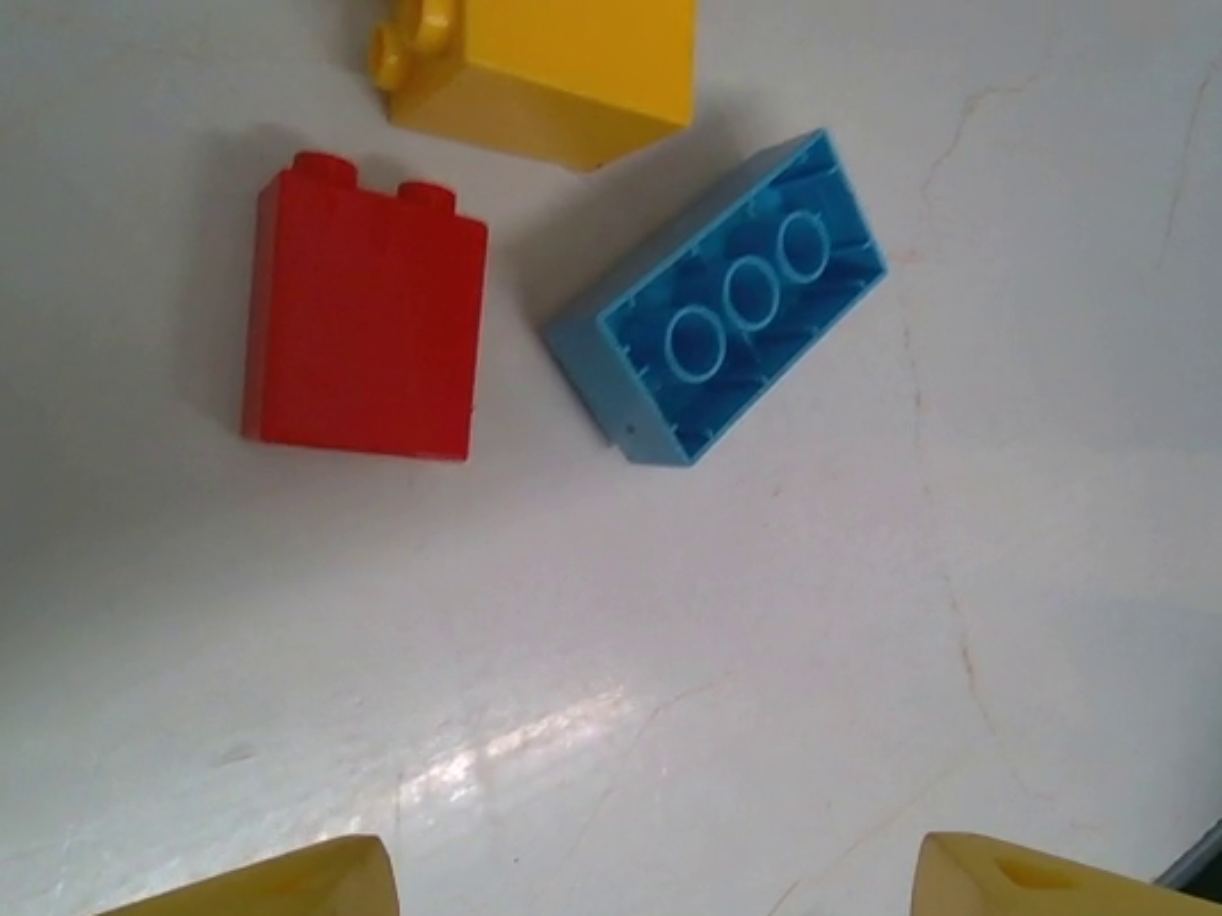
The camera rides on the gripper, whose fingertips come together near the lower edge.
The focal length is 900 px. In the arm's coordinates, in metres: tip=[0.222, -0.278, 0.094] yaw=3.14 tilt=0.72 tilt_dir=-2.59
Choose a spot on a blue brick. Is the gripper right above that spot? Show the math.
Blue brick: at (716, 298)
Spot straight below the gripper: (388, 717)
Gap right in the picture ≈ 0.054 m
Gap up in the picture ≈ 0.072 m
Picture right, in the arm's axes = (cos(yaw), sin(yaw)) = (cos(3.14), sin(3.14)) = (-1.000, 0.002)
Picture up, in the arm's axes = (-sin(yaw), cos(yaw)) = (-0.002, -1.000)
Move = gap right × picture right + gap up × picture up = 0.054 × (-1.000, 0.002) + 0.072 × (-0.002, -1.000) = (-0.054, -0.072) m
Target = tip + move = (0.222, -0.278) + (-0.054, -0.072) = (0.168, -0.350) m
Length of the move = √((-0.054)² + (-0.072)²) = 0.090 m
Lined up (within 0.02 m)? 0.090 ≥ 0.02, so no
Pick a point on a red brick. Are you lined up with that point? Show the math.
Red brick: at (362, 316)
Spot straight below the gripper: (388, 717)
Gap right in the picture ≈ -0.007 m
Gap up in the picture ≈ 0.065 m
Picture right, in the arm's axes = (cos(yaw), sin(yaw)) = (cos(3.14), sin(3.14)) = (-1.000, 0.002)
Picture up, in the arm's axes = (-sin(yaw), cos(yaw)) = (-0.002, -1.000)
Move = gap right × picture right + gap up × picture up = -0.007 × (-1.000, 0.002) + 0.065 × (-0.002, -1.000) = (0.007, -0.065) m
Target = tip + move = (0.222, -0.278) + (0.007, -0.065) = (0.229, -0.343) m
Length of the move = √(0.007² + (-0.065)²) = 0.065 m
Lined up (within 0.02 m)? 0.065 ≥ 0.02, so no
